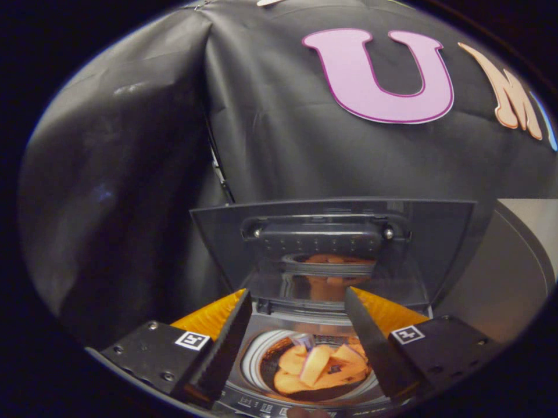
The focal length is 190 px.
Between the spot at [160, 231] and the spot at [341, 154], the one closer to the camera is the spot at [160, 231].
Of the spot at [181, 136] and the black cloth wall near [156, 146], the camera is farther from the spot at [181, 136].
In this photo, of the spot at [357, 176] and the spot at [382, 330], the one closer to the camera is the spot at [382, 330].
Seen from the camera, the spot at [205, 180] lies at a depth of 373 millimetres.
The camera sees the spot at [354, 157] at a depth of 351 millimetres.
Straight-line distance, the spot at [181, 136] to the black cloth wall near [156, 146]: 59 millimetres.
